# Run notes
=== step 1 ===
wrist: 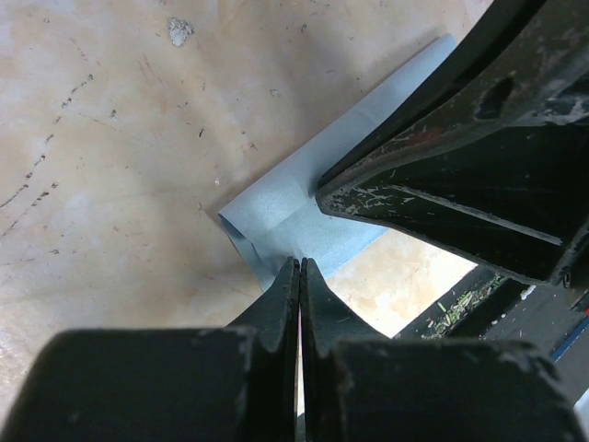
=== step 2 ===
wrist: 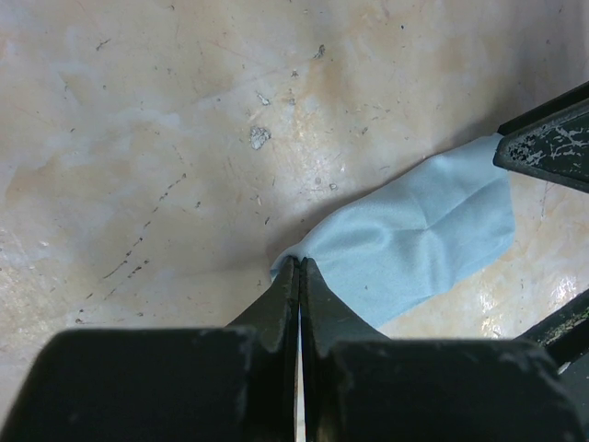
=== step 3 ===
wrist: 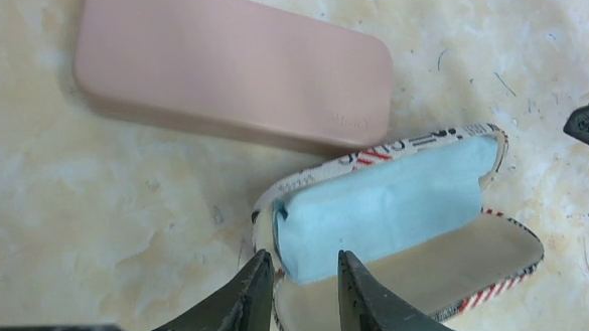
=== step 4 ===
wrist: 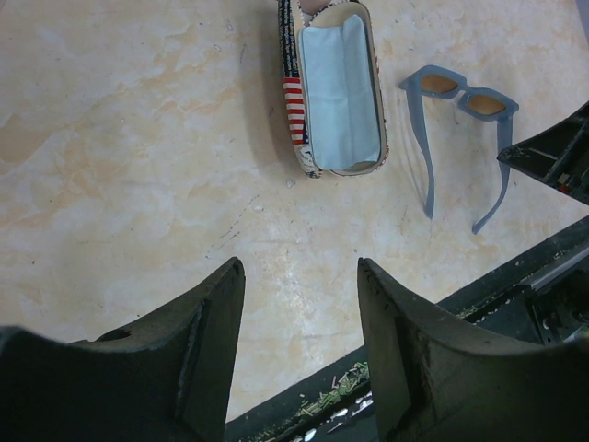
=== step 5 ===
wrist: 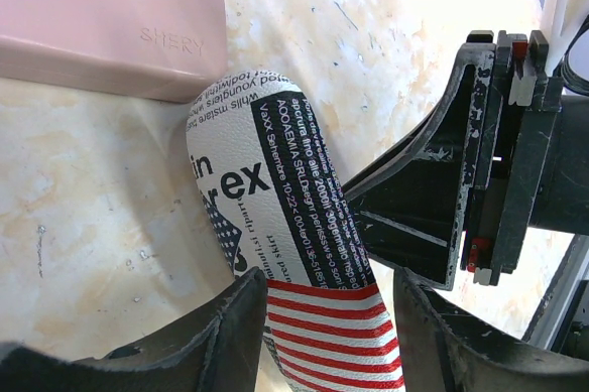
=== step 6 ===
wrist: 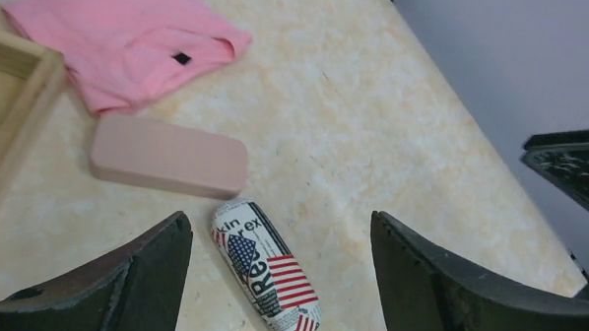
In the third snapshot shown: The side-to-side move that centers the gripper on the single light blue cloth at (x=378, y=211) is 4.2 cm to the right.
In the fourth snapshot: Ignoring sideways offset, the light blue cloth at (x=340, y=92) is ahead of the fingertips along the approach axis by 22.4 cm.
